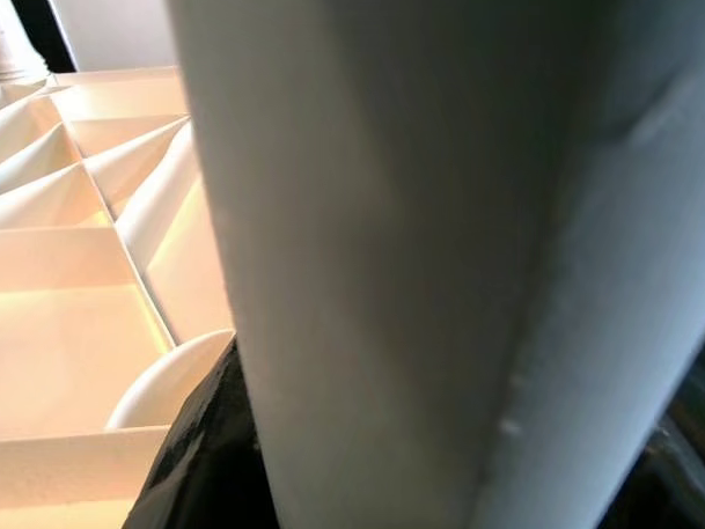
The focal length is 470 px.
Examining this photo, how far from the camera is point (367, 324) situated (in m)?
0.051

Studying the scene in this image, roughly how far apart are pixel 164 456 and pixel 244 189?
0.038 metres

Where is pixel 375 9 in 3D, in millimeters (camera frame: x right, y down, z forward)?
(2, -21, 38)

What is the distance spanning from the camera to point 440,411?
0.054m

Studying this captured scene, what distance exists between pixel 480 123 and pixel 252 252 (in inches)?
1.07

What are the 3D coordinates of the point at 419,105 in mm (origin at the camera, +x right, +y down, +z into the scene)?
(6, -14, 41)

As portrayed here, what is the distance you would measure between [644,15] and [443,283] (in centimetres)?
2.7

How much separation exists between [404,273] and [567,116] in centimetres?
2.0

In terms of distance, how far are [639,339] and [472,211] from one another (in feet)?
0.087

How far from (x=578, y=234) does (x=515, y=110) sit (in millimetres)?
13

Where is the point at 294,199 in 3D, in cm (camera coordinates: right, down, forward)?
(-0.5, -0.6, 4.5)

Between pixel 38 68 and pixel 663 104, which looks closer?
pixel 663 104

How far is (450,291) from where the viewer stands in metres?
0.047

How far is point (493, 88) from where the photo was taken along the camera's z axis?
38 mm

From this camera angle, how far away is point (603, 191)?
4.1cm

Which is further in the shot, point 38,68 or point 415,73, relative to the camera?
point 38,68

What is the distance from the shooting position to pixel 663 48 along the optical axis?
0.118ft

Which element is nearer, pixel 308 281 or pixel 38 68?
pixel 308 281

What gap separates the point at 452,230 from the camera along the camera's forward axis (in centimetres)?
4.4

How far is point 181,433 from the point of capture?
2.48 inches

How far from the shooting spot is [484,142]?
0.132ft
